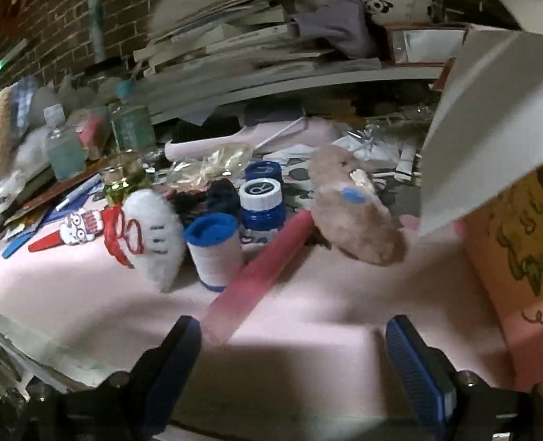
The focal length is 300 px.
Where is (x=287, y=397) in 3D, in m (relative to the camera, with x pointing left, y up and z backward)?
(-0.006, -0.073, -0.105)

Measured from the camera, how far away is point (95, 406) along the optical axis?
2.22 inches

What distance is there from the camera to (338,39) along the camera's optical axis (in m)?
0.330

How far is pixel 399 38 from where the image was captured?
0.857 feet

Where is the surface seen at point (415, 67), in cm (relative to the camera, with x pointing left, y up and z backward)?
(-15.5, 17.4, -26.6)

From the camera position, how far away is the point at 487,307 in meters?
0.121

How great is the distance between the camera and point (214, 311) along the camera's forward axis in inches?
5.30

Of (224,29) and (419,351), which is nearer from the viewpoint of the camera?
(419,351)

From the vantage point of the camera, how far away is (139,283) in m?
0.173

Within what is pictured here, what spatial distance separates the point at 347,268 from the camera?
0.164 metres

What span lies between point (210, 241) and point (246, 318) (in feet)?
0.140

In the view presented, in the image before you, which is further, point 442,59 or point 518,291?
point 442,59

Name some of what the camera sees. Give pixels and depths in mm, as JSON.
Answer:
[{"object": "blue-capped white tube", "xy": [215, 251], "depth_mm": 144}, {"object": "brown plush", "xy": [355, 215], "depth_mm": 146}, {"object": "panda bowl", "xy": [396, 0], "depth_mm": 259}, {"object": "pink strip", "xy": [256, 272], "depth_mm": 151}, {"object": "blue jar", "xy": [260, 203], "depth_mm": 193}, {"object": "white plush", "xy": [152, 233], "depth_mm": 148}]

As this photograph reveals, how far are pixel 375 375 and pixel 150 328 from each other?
11.7 cm

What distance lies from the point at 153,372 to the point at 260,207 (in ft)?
0.444

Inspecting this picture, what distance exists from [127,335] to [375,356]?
0.129m

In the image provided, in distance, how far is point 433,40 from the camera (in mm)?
248

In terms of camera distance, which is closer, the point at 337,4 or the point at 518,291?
the point at 518,291
